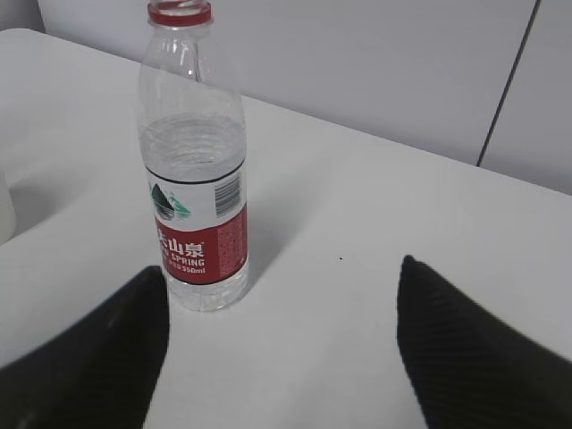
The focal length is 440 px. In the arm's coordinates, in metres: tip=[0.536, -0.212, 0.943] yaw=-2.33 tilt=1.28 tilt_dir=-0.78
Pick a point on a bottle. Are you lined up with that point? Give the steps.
Bottle: pixel (191, 130)
Going straight down, the gripper lands: below the picture
Error right in the picture ≈ -0.044 m
Error up in the picture ≈ 0.126 m
Picture right, in the arm's axes = (cos(yaw), sin(yaw)) = (cos(-2.33), sin(-2.33)) = (-0.688, -0.725)
Picture up, in the arm's axes = (-sin(yaw), cos(yaw)) = (0.725, -0.688)
Move = error right × picture right + error up × picture up = -0.044 × (-0.688, -0.725) + 0.126 × (0.725, -0.688) = (0.122, -0.055) m
Goal = tip + move = (0.536, -0.212) + (0.122, -0.055) = (0.658, -0.267) m
Length of the move = √(0.122² + (-0.055)²) = 0.134 m
Lined up (within 0.02 m)? 0.134 ≥ 0.02, so no
